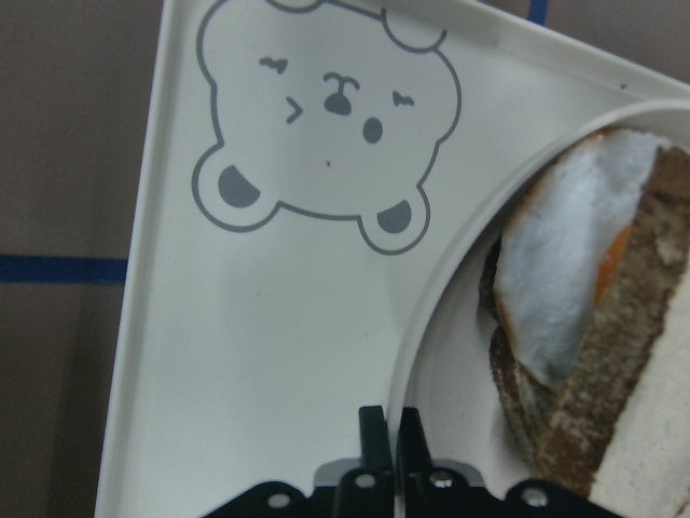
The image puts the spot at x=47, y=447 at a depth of 19.2cm.
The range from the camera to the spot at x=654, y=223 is 15.7cm.
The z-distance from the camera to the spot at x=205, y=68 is 19.0cm.
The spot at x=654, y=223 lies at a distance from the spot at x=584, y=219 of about 2.0cm.
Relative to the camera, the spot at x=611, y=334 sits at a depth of 15.8cm.
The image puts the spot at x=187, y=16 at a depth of 18.5cm.
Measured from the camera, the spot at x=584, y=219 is 16.7cm away.
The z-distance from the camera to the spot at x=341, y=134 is 20.8cm.
